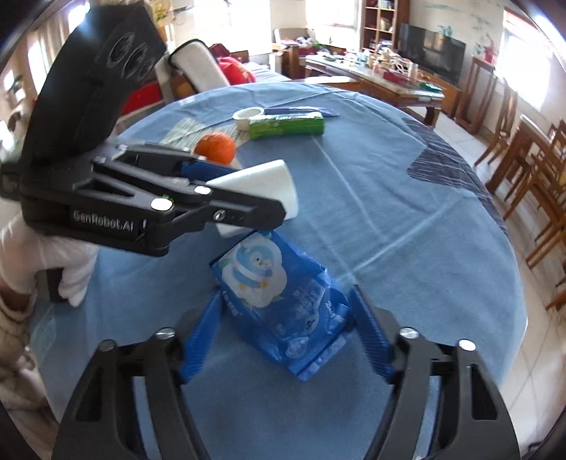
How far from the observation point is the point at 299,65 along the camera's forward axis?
2.23 metres

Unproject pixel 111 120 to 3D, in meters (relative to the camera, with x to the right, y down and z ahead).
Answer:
(-0.100, -0.068, 0.084)

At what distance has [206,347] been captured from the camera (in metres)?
0.08

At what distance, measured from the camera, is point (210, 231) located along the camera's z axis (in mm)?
155

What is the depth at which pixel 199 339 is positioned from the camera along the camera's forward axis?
0.252 ft

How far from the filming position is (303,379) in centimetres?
9.3

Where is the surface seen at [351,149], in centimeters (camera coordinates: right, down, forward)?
(7.0, -9.0, 20.7)

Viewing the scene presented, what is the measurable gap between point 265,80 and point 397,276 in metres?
1.88

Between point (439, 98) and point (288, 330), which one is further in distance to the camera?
point (439, 98)

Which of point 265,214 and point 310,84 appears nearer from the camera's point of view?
point 265,214

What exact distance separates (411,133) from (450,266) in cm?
18.9

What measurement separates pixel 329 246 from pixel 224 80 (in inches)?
37.75

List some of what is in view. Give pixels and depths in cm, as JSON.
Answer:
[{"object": "crumpled blue snack bag", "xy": [279, 301], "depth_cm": 10.8}]

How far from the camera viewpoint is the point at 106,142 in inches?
3.66

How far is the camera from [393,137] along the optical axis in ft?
0.72

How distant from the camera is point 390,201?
0.537 feet

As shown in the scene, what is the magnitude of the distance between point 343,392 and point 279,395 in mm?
33

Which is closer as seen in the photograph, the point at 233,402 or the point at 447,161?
the point at 233,402
